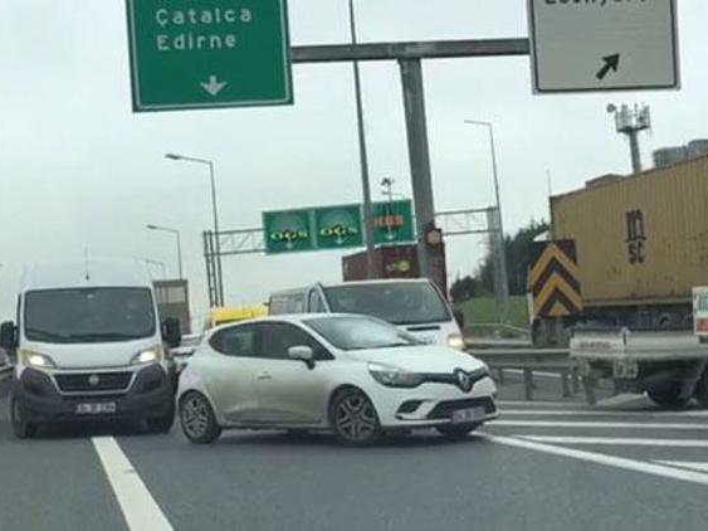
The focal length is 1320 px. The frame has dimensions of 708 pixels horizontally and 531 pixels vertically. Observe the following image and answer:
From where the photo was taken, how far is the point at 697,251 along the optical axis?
26.9 m

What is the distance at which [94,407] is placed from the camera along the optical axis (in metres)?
17.0

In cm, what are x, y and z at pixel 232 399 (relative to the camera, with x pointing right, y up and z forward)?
(-138, -152, 1492)

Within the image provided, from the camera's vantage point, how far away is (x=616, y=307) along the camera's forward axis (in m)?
31.2

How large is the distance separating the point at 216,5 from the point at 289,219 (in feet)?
106

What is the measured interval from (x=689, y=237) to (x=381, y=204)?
2305 centimetres

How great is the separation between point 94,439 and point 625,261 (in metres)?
16.7

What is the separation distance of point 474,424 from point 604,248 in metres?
18.8

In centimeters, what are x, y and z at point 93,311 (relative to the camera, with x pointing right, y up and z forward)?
(-353, -62, 1784)

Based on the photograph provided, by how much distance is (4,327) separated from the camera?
57.5 ft

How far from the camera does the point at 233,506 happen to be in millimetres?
9716

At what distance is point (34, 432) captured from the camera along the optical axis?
17744 mm

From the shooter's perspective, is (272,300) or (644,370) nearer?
(644,370)

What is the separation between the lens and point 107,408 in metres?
17.1

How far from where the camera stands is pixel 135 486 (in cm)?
1118

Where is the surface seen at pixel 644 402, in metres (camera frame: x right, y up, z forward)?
(4.15, -1.95, 19.00)

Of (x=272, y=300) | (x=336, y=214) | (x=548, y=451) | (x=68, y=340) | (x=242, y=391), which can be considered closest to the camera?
(x=548, y=451)

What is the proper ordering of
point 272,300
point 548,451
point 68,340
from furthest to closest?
point 272,300 > point 68,340 > point 548,451

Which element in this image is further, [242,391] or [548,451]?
[242,391]

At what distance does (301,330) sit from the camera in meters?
14.5

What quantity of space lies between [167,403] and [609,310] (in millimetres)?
16553

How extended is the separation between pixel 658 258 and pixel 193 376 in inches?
623
